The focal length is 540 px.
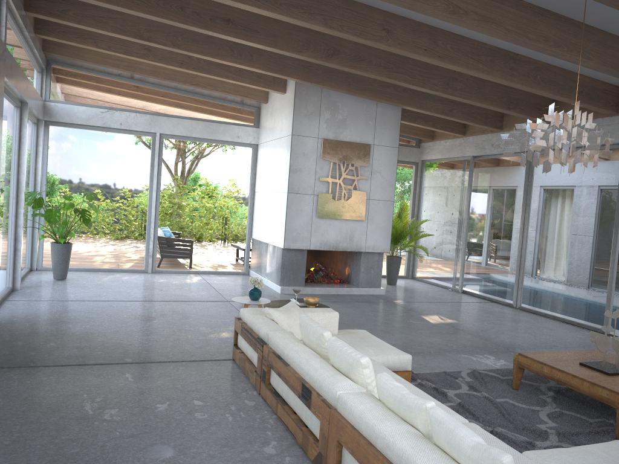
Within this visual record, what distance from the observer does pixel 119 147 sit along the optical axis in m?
10.0

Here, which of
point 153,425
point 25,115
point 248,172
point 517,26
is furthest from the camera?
point 248,172

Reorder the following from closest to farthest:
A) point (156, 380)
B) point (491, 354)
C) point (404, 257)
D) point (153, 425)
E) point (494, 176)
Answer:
point (153, 425)
point (156, 380)
point (491, 354)
point (494, 176)
point (404, 257)

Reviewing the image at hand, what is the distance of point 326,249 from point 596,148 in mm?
5855

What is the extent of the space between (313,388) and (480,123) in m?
7.51

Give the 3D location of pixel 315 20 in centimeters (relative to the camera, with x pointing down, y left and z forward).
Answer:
(-231, -6, 584)

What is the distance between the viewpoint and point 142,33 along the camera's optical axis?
24.4 ft

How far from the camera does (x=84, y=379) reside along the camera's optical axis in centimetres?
434

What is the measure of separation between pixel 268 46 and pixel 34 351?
446cm

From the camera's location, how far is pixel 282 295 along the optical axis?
8.90 m

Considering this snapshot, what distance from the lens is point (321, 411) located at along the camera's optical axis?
3109mm

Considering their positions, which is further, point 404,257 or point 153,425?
point 404,257

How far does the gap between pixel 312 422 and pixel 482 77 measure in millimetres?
5195

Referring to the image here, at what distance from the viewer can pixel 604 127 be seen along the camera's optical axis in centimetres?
776

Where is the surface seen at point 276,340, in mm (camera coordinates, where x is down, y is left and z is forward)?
(826, 251, 4082)

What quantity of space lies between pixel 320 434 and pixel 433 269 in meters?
8.94

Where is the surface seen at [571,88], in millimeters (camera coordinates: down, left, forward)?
(-1928, -3519, 7199)

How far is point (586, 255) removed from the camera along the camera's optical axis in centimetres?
811

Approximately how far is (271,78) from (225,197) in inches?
107

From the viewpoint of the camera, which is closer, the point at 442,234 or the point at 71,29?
the point at 71,29

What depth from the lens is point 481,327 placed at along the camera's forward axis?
298 inches

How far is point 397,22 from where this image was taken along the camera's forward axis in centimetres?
620
